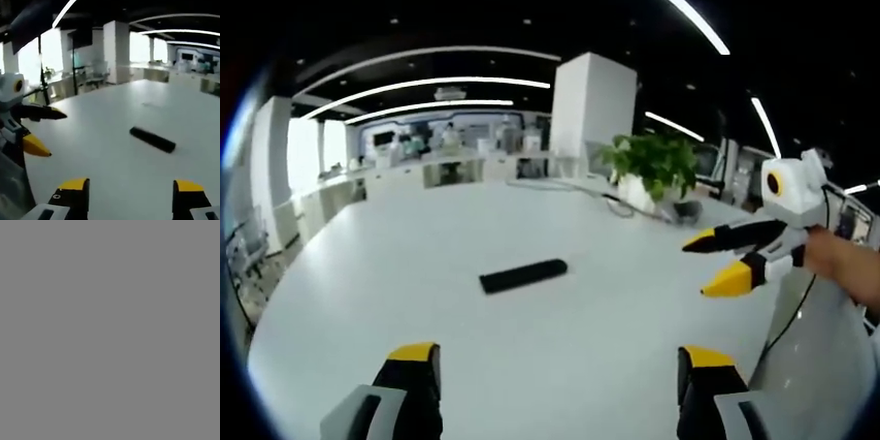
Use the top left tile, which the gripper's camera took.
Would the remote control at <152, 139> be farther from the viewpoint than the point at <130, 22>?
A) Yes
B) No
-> B
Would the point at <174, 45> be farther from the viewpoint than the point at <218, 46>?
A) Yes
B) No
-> A
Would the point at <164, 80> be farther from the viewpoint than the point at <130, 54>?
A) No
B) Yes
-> A
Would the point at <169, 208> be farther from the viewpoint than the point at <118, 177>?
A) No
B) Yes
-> A
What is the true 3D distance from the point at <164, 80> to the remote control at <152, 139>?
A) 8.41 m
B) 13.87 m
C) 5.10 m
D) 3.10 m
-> D
